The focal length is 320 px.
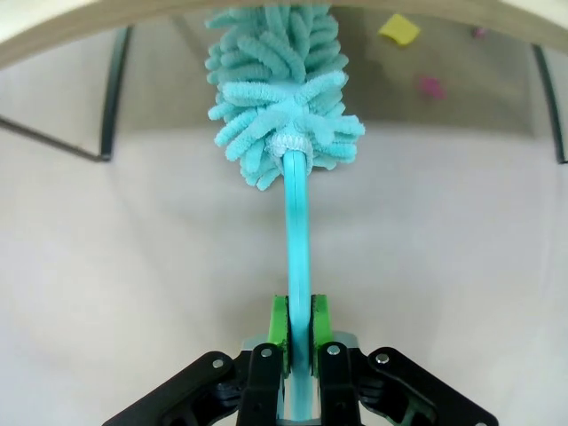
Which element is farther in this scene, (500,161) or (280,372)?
(500,161)

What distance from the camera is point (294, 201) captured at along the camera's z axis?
13.6cm

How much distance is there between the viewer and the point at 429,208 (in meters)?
0.216

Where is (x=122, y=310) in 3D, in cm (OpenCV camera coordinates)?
(-12.3, 6.9, 22.0)

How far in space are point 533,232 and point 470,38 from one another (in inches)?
7.03

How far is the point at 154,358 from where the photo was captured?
0.719ft

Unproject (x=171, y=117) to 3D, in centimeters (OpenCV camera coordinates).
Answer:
(-8.3, -7.8, 22.3)

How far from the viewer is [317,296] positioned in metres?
0.136

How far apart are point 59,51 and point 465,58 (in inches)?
14.77

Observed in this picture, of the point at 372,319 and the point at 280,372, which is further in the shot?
the point at 372,319

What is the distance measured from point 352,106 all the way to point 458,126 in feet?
0.284

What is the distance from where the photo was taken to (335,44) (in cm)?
14.6

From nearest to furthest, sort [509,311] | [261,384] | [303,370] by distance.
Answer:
[261,384] → [303,370] → [509,311]

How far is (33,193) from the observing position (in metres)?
0.224

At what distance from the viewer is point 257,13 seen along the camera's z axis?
143mm

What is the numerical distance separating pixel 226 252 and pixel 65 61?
24.1cm

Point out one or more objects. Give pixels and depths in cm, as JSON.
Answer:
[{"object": "duster", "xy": [280, 107], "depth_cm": 13.7}]

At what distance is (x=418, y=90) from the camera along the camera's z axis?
0.713 ft
